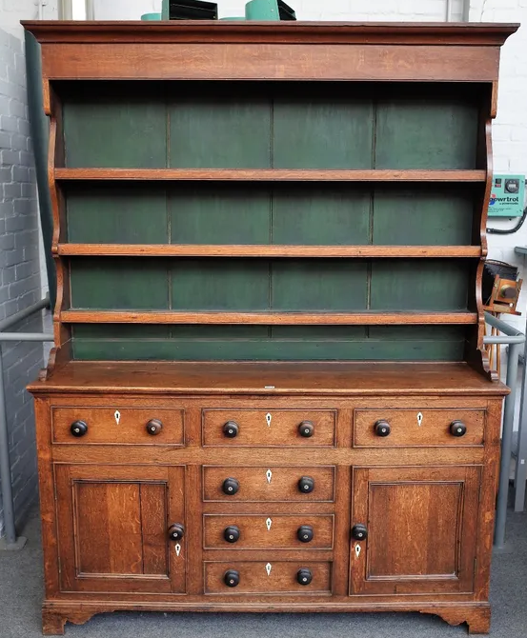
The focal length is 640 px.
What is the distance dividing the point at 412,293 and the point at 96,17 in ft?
6.29

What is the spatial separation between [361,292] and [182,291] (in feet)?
2.35

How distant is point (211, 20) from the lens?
7.08 ft

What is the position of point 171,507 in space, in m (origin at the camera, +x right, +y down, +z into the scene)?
(-0.32, 0.66, 2.24)

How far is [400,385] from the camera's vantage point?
222 cm

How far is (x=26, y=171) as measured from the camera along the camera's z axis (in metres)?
3.05

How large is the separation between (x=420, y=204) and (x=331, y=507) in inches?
47.2

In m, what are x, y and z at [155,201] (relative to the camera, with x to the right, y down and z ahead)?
(-0.42, -0.46, 2.50)

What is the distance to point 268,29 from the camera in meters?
2.16

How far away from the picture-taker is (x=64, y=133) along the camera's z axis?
7.99 feet

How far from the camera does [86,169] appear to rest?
2.27 m

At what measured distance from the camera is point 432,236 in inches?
99.5

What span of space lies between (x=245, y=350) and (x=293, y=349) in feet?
0.63

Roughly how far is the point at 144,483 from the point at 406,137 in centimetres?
161

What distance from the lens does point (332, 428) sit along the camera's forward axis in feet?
7.24

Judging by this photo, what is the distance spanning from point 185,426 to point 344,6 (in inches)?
82.2

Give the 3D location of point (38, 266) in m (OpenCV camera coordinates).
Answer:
(-1.13, -0.27, 3.23)

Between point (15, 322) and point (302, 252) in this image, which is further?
point (15, 322)

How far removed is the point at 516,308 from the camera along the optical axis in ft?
10.9

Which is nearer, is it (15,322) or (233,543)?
(233,543)

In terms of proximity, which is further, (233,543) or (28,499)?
(28,499)
